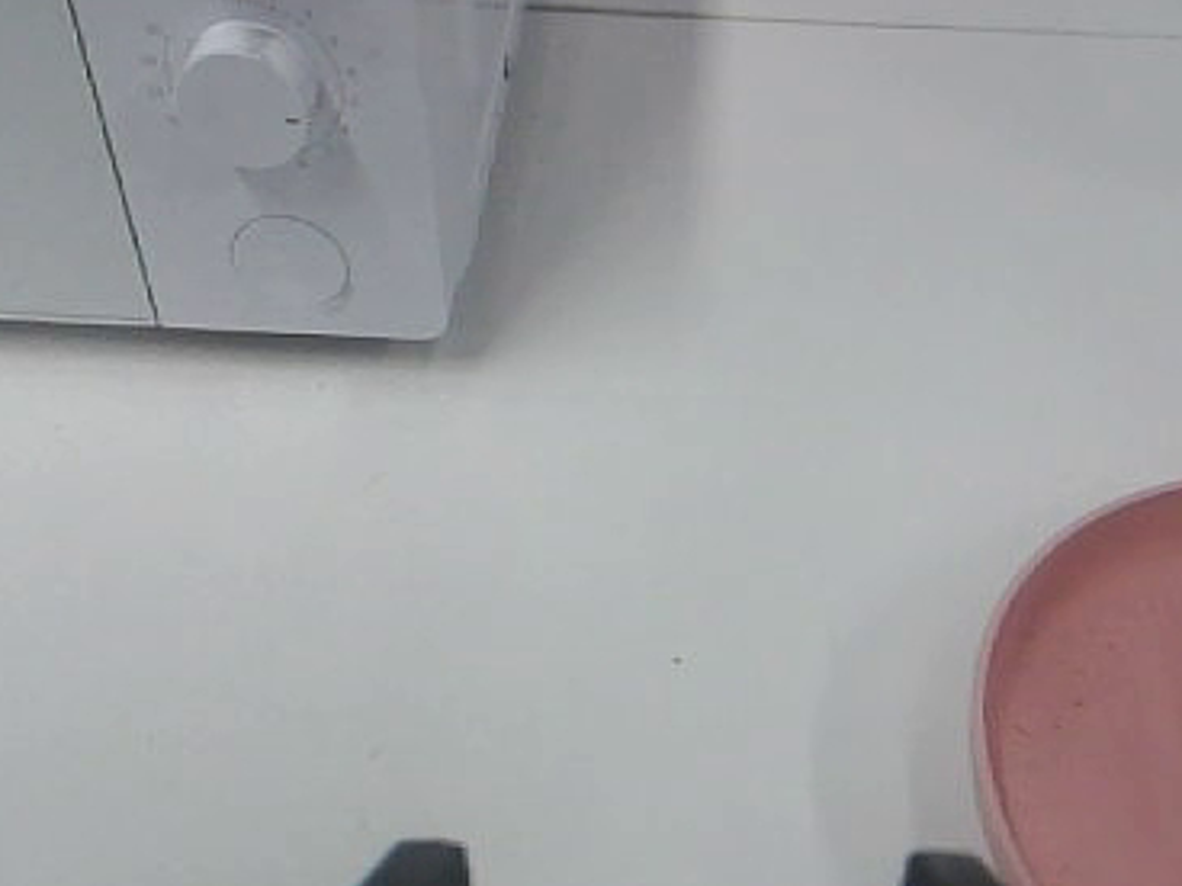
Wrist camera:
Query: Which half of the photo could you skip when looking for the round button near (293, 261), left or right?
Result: right
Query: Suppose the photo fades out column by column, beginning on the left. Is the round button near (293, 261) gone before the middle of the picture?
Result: yes
